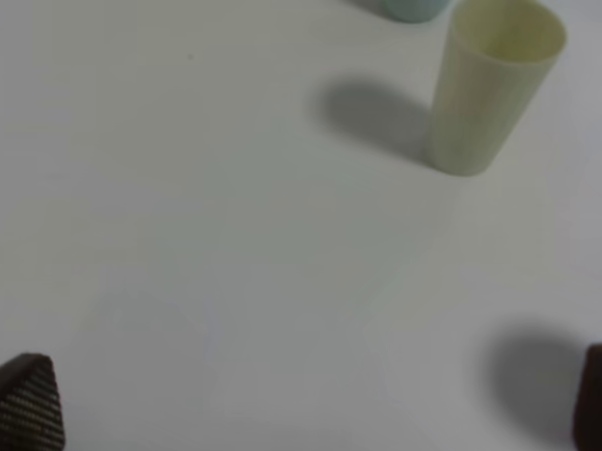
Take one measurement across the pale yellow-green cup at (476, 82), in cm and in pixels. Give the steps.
Actual size ≈ 5.1 cm
Edges: (439, 75), (532, 95)
Size in pixels = sqrt((532 - 439)^2 + (95 - 75)^2) = 95 px
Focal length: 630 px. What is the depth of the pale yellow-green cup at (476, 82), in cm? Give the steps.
Distance from the camera = focal length * actual size / size in pixels = 630 * 5.1 / 95 = 33.8 cm
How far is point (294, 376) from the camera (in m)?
0.307
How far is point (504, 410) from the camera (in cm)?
30.1
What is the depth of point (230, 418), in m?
0.293
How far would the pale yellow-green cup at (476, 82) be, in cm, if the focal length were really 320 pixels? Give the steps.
Distance from the camera = focal length * actual size / size in pixels = 320 * 5.1 / 95 = 17.2 cm
